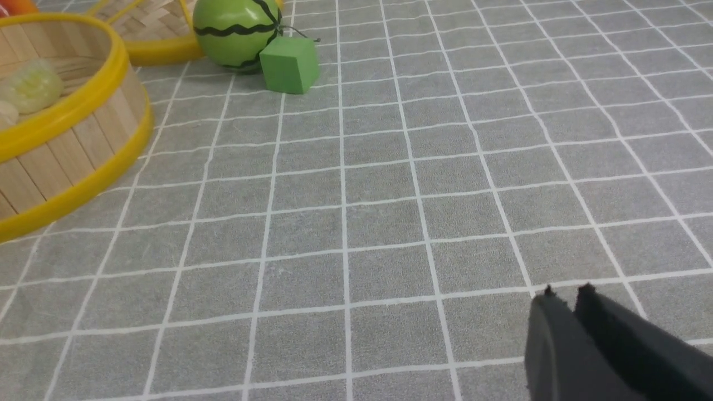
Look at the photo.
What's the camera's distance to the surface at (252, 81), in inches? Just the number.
17.9
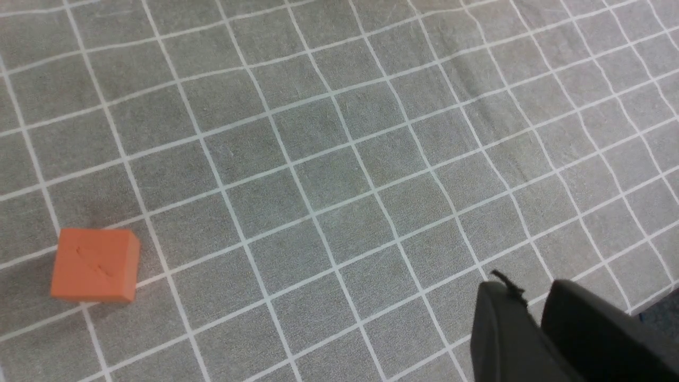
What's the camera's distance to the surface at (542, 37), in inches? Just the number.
16.3
